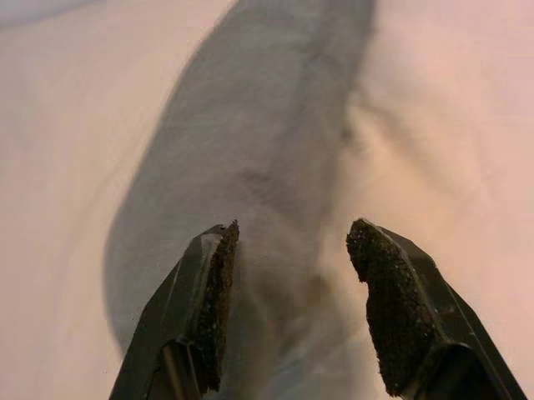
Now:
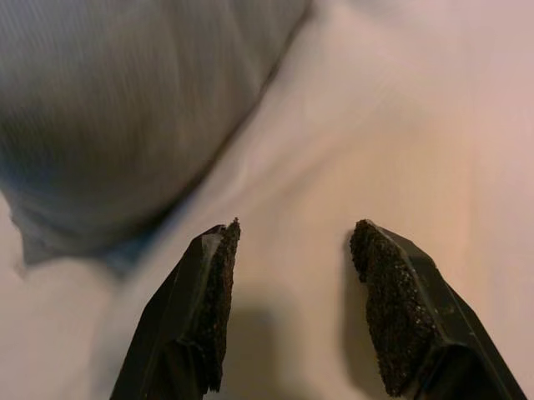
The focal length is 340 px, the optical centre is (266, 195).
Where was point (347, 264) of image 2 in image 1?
moved
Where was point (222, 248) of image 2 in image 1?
on the gripper
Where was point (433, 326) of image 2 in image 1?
on the gripper
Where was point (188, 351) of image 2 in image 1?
on the gripper
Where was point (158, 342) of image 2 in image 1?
on the gripper
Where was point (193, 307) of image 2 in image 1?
on the gripper
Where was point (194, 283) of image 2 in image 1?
on the gripper
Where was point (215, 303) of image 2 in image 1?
on the gripper
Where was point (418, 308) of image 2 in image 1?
on the gripper
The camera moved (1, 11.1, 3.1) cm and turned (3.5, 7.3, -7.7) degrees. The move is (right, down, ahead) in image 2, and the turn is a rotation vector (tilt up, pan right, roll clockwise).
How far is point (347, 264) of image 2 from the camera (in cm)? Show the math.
Same point in image 1: it moved, so can't triangulate
Depth by eye ≈ 11.5 cm
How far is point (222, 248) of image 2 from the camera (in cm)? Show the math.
Same point in image 1: it moves with the camera, so can't triangulate
Depth by eye ≈ 9.1 cm
